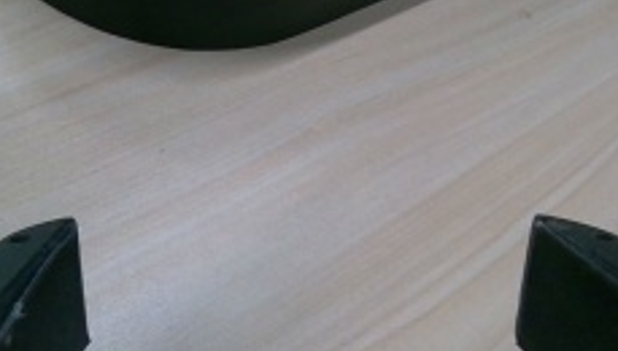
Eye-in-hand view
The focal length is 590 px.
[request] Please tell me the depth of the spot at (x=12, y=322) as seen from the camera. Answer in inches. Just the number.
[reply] 2.7
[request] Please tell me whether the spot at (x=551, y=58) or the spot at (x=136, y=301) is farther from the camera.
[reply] spot at (x=551, y=58)
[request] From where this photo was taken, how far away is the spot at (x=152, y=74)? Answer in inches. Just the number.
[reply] 7.1
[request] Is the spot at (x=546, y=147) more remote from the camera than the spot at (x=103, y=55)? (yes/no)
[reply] Yes
